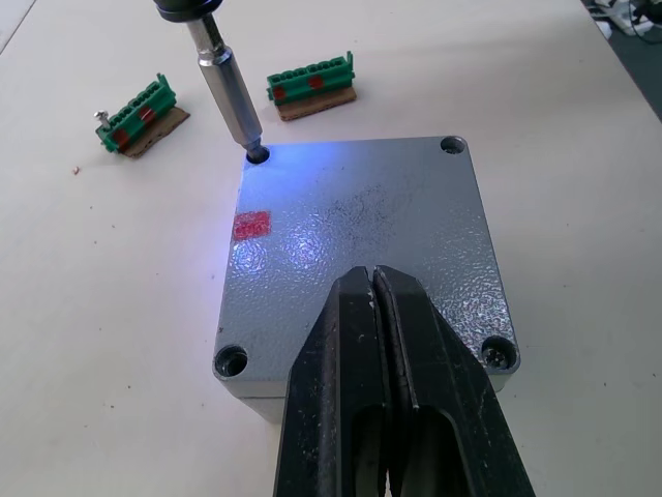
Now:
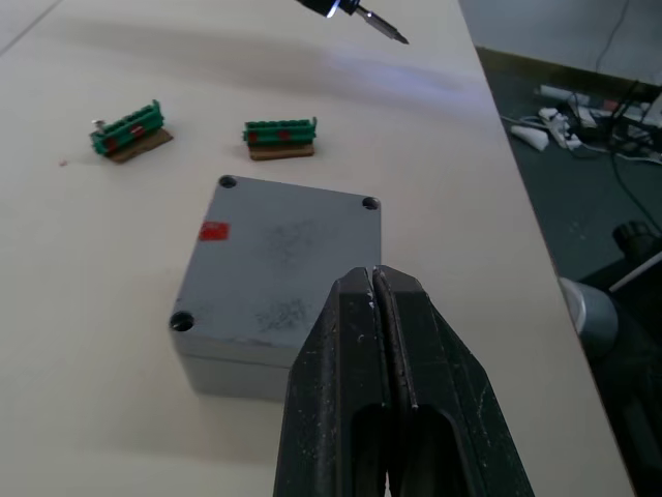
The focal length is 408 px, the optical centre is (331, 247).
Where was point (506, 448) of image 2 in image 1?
on the gripper
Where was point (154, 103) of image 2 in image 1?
[159, 77]
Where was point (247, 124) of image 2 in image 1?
[270, 79]
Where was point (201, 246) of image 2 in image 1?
[237, 250]
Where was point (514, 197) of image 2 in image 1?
[624, 99]
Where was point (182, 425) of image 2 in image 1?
[262, 468]
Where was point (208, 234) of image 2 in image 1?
[244, 231]
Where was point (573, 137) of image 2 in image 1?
[642, 19]
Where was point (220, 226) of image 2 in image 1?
[258, 216]
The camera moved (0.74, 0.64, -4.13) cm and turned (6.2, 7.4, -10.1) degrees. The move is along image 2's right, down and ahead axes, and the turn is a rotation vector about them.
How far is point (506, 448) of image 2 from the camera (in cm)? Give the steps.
Same point in image 1: it moves with the camera, so can't triangulate
Depth ≈ 5.5 cm
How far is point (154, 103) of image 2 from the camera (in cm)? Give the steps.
Same point in image 1: (159, 77)
Lens distortion: small
Without the rotation = (159, 77) rotated by (-6.2, -7.4, 10.1) degrees = (133, 86)
Disparity in x = 133 - 154 = -21 px
Pixels from centre = 133 - 331 = -198 px
Depth = (focal length * move right - pixels from centre * move ahead) / disparity = (408 * 0.74 - (-198) * (-4.13)) / (-21) = (301.92 - 817.74) / (-21) = -515.82 / (-21) = 24.6 cm
